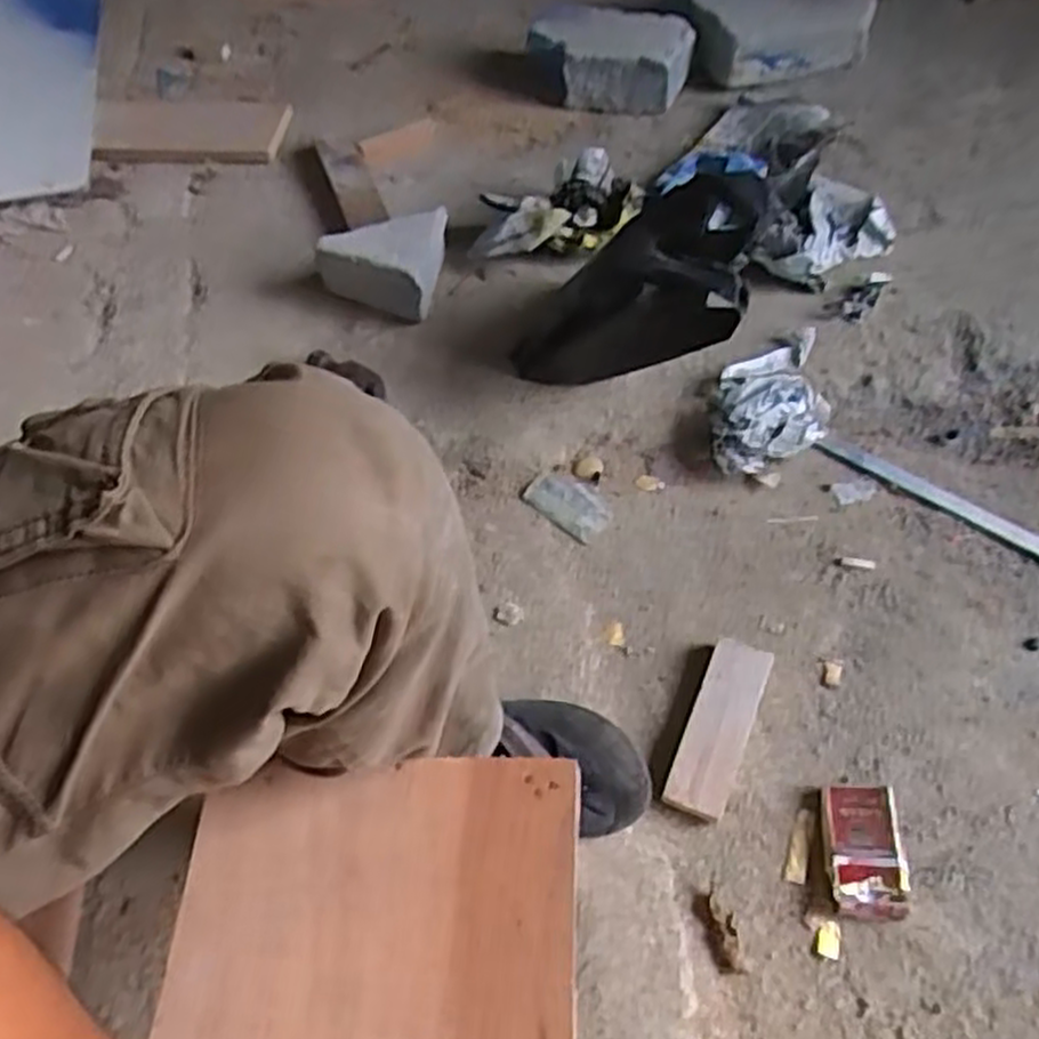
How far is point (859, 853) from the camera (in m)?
0.687
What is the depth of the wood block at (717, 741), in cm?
75.3
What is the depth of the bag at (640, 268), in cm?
87.8
